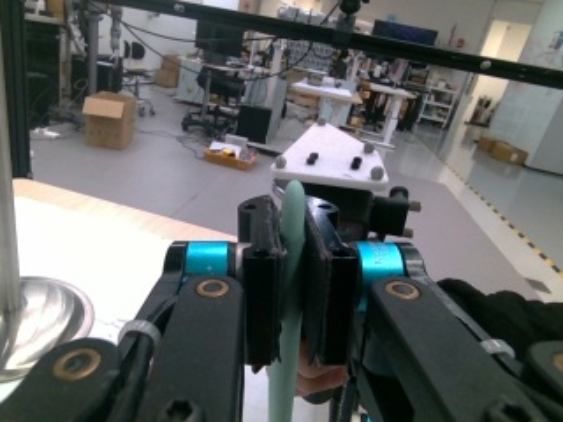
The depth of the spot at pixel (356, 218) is 18 centimeters.
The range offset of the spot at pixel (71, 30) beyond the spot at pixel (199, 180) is 49 centimeters.
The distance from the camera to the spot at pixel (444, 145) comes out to 520 centimeters.
